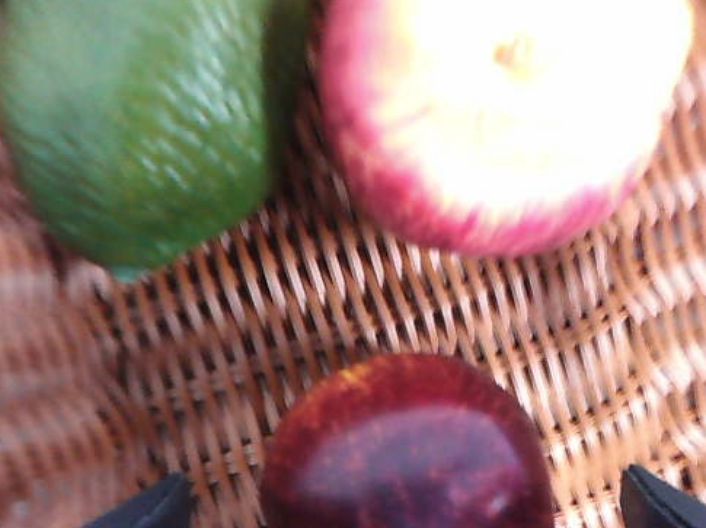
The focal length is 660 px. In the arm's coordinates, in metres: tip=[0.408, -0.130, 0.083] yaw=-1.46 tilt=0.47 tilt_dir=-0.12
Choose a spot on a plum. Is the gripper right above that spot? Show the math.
Plum: pixel (411, 520)
Going straight down, the gripper lands at: (413, 488)
Offset right in the picture: about -0.001 m
Offset up in the picture: about -0.004 m
Picture right, in the arm's axes = (cos(yaw), sin(yaw)) = (cos(-1.46), sin(-1.46)) = (0.111, -0.994)
Picture up, in the arm's axes = (-sin(yaw), cos(yaw)) = (0.994, 0.111)
Move = offset right * picture right + offset up * picture up = -0.001 * (0.111, -0.994) + (-0.004) * (0.994, 0.111) = (-0.004, 0.001) m
Target = tip + move = (0.408, -0.130) + (-0.004, 0.001) = (0.404, -0.129) m
Length of the move = sqrt((-0.004)^2 + 0.001^2) = 0.004 m
Lined up (within 0.02 m)? 0.004 < 0.02, so yes
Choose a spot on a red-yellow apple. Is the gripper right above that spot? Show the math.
Red-yellow apple: pixel (507, 98)
Going straight down, the gripper lands at: (413, 488)
Offset right in the picture: about 0.014 m
Offset up in the picture: about 0.067 m
Picture right, in the arm's axes = (cos(yaw), sin(yaw)) = (cos(-1.46), sin(-1.46)) = (0.111, -0.994)
Picture up, in the arm's axes = (-sin(yaw), cos(yaw)) = (0.994, 0.111)
Move = offset right * picture right + offset up * picture up = 0.014 * (0.111, -0.994) + 0.067 * (0.994, 0.111) = (0.068, -0.006) m
Target = tip + move = (0.408, -0.130) + (0.068, -0.006) = (0.476, -0.136) m
Length of the move = sqrt(0.068^2 + (-0.006)^2) = 0.068 m
Lined up (within 0.02 m)? 0.068 >= 0.02, so no
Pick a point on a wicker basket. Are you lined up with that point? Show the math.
Wicker basket: pixel (660, 314)
Going straight down, the gripper lands at: (413, 488)
Offset right in the picture: about 0.071 m
Offset up in the picture: about 0.037 m
Picture right, in the arm's axes = (cos(yaw), sin(yaw)) = (cos(-1.46), sin(-1.46)) = (0.111, -0.994)
Picture up, in the arm's axes = (-sin(yaw), cos(yaw)) = (0.994, 0.111)
Move = offset right * picture right + offset up * picture up = 0.071 * (0.111, -0.994) + 0.037 * (0.994, 0.111) = (0.045, -0.066) m
Target = tip + move = (0.408, -0.130) + (0.045, -0.066) = (0.453, -0.196) m
Length of the move = sqrt(0.045^2 + (-0.066)^2) = 0.080 m
Lined up (within 0.02 m)? 0.080 >= 0.02, so no
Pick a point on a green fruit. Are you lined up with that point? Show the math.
Green fruit: pixel (137, 102)
Going straight down, the gripper lands at: (413, 488)
Offset right in the picture: about -0.049 m
Offset up in the picture: about 0.069 m
Picture right, in the arm's axes = (cos(yaw), sin(yaw)) = (cos(-1.46), sin(-1.46)) = (0.111, -0.994)
Picture up, in the arm's axes = (-sin(yaw), cos(yaw)) = (0.994, 0.111)
Move = offset right * picture right + offset up * picture up = -0.049 * (0.111, -0.994) + 0.069 * (0.994, 0.111) = (0.063, 0.056) m
Target = tip + move = (0.408, -0.130) + (0.063, 0.056) = (0.471, -0.074) m
Length of the move = sqrt(0.063^2 + 0.056^2) = 0.084 m
Lined up (within 0.02 m)? 0.084 >= 0.02, so no
